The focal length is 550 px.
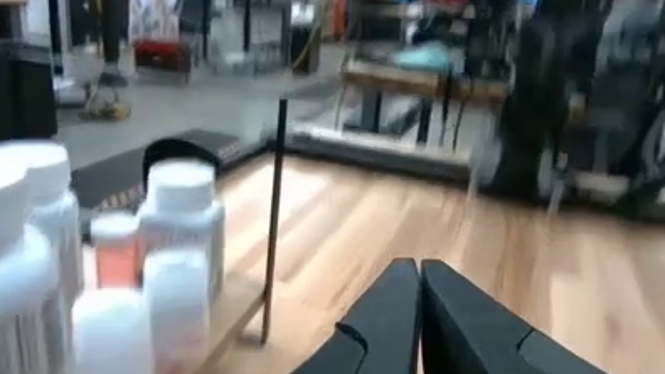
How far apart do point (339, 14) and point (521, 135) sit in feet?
15.279

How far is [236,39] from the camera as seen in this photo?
5.307m

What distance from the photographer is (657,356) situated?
41.9cm

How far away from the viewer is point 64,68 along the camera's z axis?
4.015m

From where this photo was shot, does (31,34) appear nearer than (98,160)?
No

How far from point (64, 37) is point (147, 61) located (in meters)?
0.917

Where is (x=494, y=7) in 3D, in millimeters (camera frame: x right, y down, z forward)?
(520, -575, 1713)

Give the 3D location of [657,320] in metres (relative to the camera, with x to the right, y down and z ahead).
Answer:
(0.295, 0.121, 0.468)

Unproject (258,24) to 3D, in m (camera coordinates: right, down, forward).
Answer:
(-0.691, -1.546, 5.273)

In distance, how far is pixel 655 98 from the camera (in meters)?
0.586

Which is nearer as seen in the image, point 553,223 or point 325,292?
point 325,292

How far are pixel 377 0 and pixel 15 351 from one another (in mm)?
5109

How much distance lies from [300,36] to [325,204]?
4.809m

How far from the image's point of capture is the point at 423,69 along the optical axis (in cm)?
181.3

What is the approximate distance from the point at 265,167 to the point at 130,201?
0.220 metres

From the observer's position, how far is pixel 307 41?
206.20 inches

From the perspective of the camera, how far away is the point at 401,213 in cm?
65.9

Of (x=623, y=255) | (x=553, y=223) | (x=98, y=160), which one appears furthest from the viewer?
(x=98, y=160)

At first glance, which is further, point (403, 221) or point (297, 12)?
point (297, 12)

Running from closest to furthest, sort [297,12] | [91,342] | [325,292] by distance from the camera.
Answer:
[91,342]
[325,292]
[297,12]

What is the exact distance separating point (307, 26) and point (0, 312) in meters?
5.247

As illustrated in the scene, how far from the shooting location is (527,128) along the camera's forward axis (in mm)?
705

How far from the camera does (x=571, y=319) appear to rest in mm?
462
